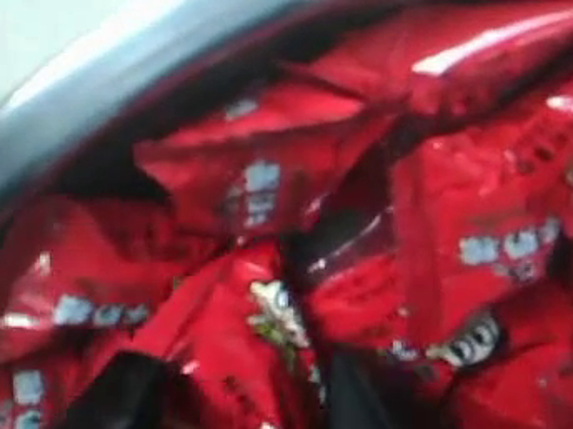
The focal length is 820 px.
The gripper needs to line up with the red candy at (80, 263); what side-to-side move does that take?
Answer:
21 millimeters to the left
